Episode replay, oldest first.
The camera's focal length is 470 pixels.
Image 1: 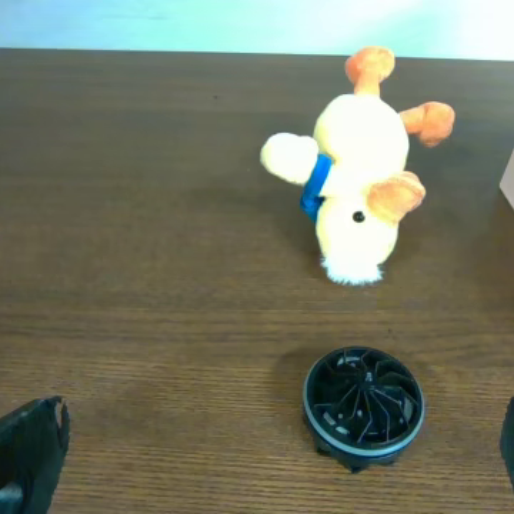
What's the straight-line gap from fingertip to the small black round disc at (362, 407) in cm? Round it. About 11 cm
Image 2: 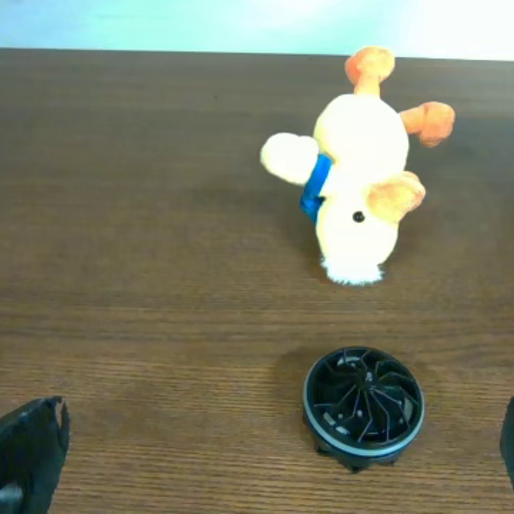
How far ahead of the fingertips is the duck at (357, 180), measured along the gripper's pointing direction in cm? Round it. About 19 cm
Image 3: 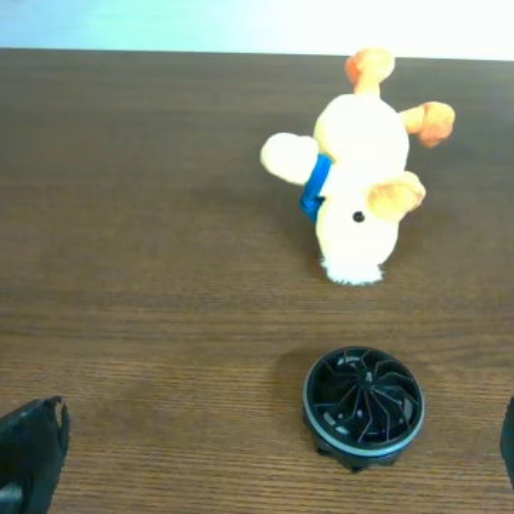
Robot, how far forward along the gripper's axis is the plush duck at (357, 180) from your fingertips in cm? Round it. About 19 cm
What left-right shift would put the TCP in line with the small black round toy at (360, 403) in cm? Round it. 3 cm to the right
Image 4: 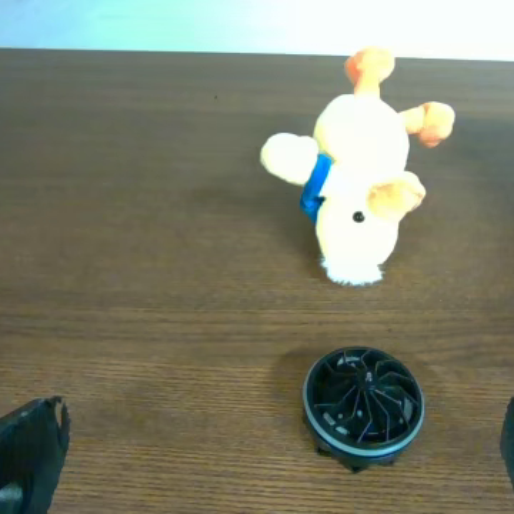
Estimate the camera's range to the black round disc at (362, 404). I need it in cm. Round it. About 20 cm
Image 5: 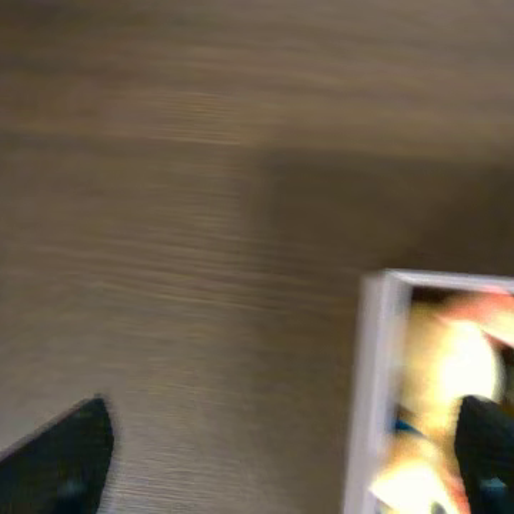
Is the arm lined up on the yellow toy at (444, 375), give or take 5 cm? No
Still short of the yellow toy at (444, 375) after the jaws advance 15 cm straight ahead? No
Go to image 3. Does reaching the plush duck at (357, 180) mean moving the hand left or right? Right
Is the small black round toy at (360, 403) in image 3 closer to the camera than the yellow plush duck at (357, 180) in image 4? Yes
